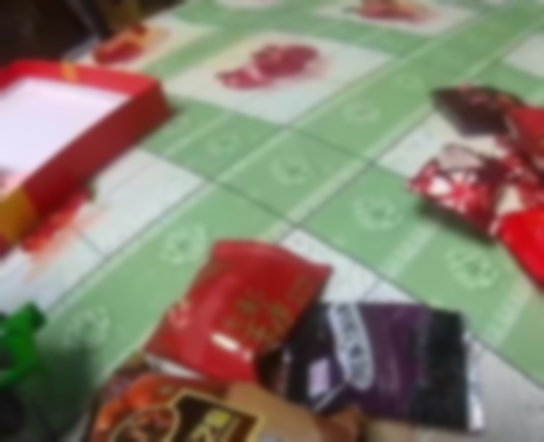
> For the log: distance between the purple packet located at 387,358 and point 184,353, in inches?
2.6
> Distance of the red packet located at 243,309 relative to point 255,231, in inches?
2.3
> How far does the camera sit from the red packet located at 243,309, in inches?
5.5
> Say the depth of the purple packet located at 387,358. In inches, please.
4.8
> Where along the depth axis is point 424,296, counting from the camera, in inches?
6.1
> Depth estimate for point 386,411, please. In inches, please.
4.5
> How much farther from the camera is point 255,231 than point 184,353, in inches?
2.3
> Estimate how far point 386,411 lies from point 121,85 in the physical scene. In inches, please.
11.3
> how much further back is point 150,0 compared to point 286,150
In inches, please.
66.0
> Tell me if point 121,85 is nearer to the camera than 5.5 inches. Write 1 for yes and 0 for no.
0
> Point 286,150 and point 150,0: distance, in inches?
82.5
